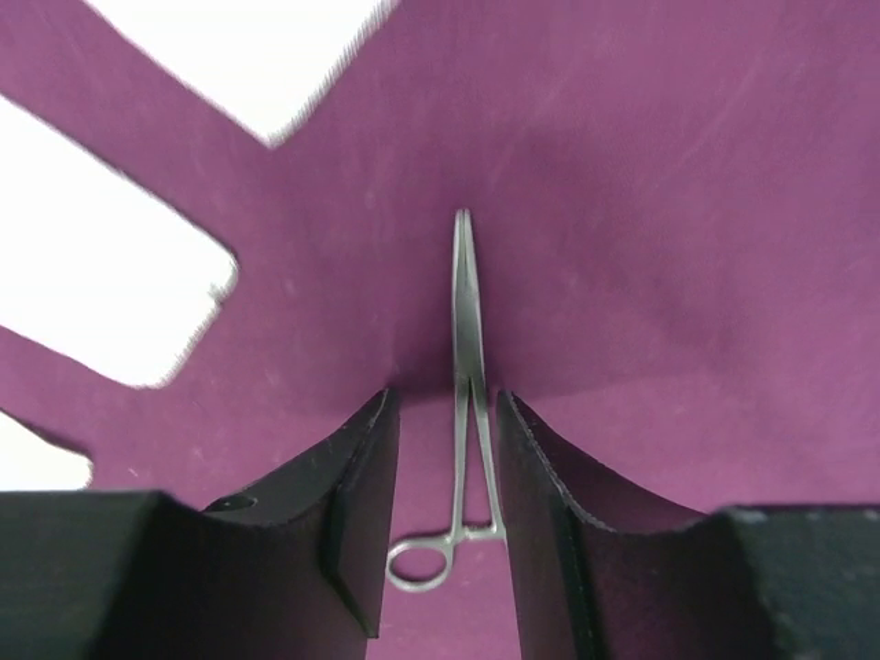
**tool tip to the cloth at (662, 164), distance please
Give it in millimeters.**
80

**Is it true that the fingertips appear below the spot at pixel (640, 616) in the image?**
no

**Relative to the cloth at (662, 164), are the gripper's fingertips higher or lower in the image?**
lower

